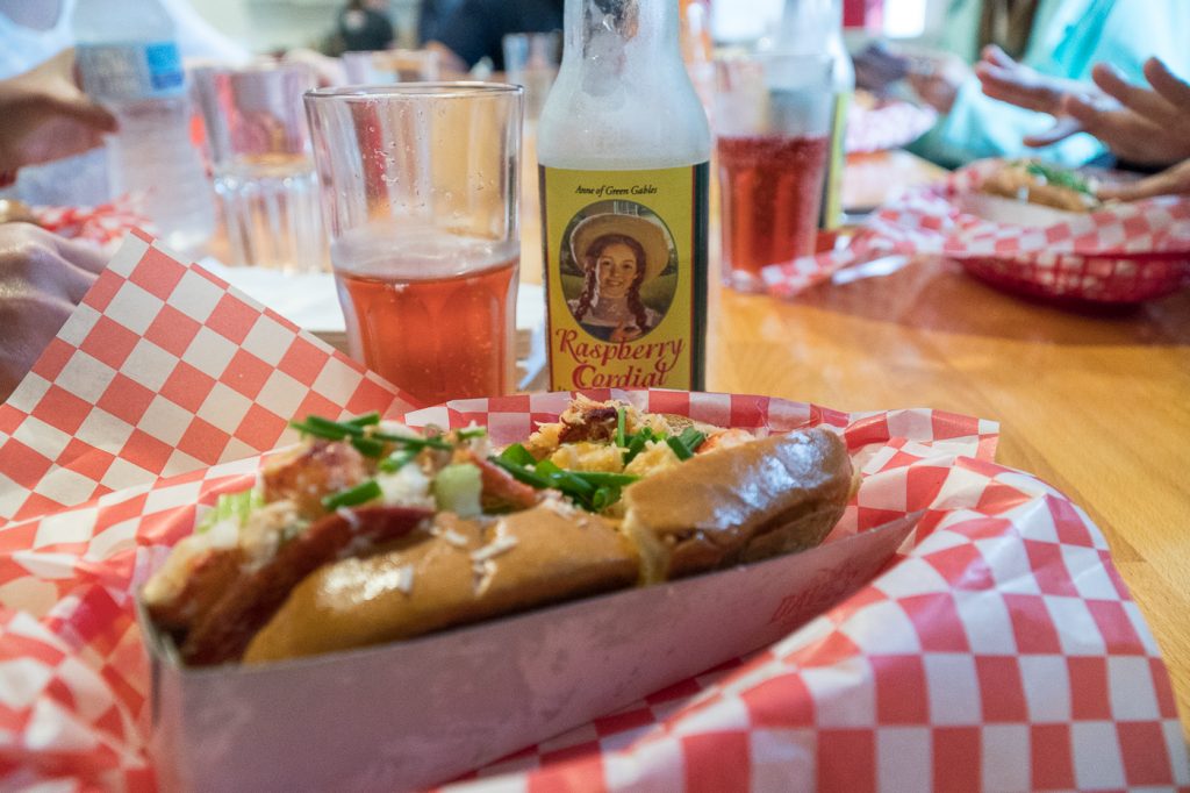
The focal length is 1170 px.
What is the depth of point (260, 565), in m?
0.263
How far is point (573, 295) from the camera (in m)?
0.392
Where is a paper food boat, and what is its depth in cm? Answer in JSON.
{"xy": [481, 679], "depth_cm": 26.2}
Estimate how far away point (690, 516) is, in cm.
28.5
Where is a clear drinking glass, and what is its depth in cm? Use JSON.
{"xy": [425, 230], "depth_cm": 40.3}
